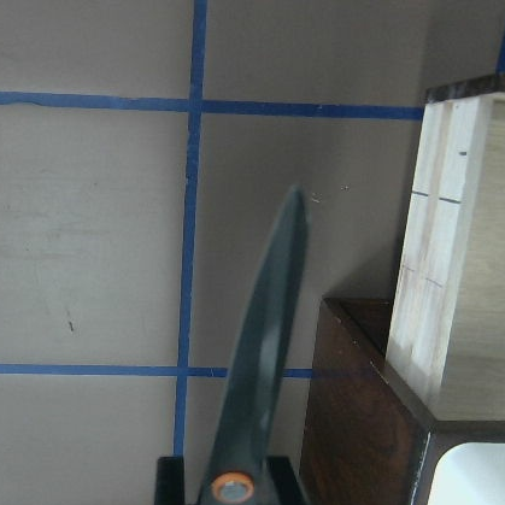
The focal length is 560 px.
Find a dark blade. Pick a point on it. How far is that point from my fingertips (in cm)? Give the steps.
Where the fingertips would meet: pixel (223, 491), depth: about 16.0 cm
Dark blade: pixel (264, 338), depth: about 12.9 cm
Ahead = object depth - fingertip depth = 12.9 - 16.0 = -3.1 cm
Right of the fingertips: about 0.7 cm
Down from the fingertips: about -4.7 cm
Straight-line distance = sqrt(ahead^2 + right^2 + down^2) = sqrt((-3.1)^2 + 0.7^2 + (-4.7)^2) = 5.7 cm
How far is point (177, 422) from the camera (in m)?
0.55
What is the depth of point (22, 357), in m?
0.52
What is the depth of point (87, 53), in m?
0.43
